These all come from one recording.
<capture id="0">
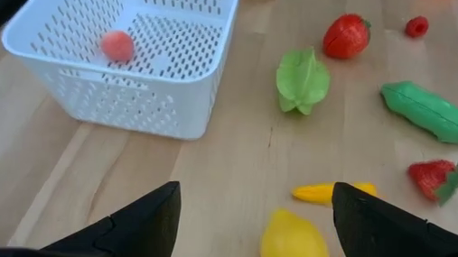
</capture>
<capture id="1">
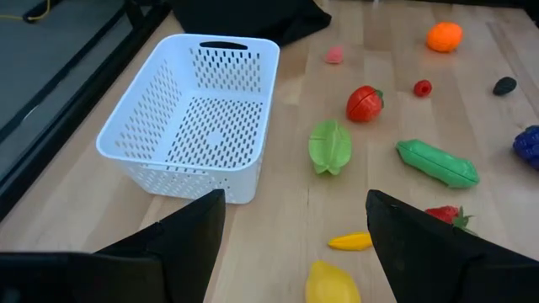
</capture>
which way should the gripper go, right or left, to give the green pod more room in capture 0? left
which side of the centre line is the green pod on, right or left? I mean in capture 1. right
